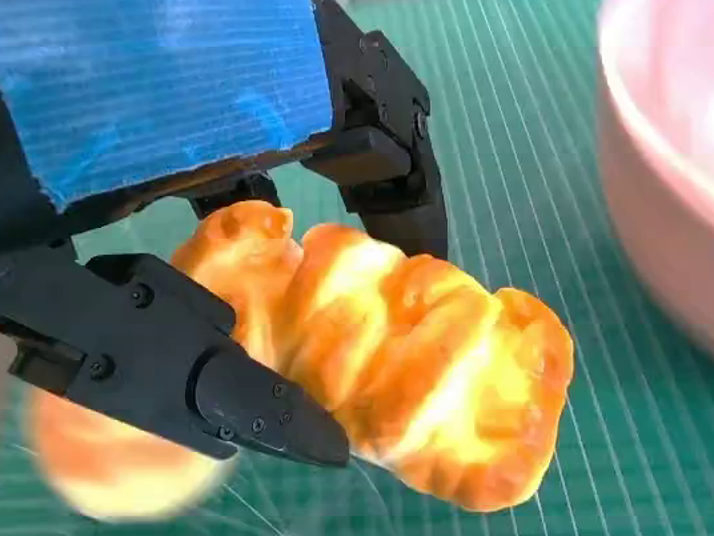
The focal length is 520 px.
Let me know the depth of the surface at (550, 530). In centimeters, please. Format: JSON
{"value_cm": 17}
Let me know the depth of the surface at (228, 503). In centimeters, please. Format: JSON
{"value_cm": 19}
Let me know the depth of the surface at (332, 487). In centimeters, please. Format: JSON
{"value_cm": 19}
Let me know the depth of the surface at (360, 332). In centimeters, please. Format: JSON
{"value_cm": 12}
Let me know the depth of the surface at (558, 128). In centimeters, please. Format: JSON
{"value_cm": 29}
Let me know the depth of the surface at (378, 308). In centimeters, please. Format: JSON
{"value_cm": 12}
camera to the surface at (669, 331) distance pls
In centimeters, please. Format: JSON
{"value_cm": 21}
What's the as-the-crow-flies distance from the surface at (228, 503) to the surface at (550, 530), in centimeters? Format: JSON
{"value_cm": 11}
